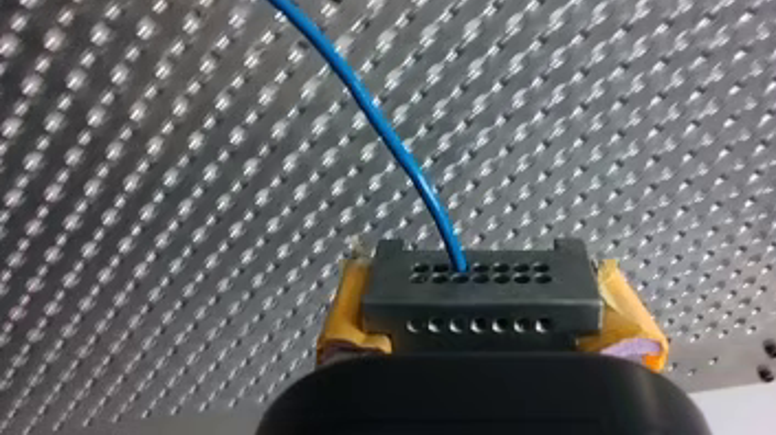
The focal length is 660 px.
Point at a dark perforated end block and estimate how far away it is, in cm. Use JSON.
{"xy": [522, 304], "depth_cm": 11.1}
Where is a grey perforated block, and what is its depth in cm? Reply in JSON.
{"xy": [643, 67], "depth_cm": 32.6}
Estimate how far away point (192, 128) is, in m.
0.322
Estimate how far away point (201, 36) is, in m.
0.294
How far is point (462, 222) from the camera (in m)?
0.377
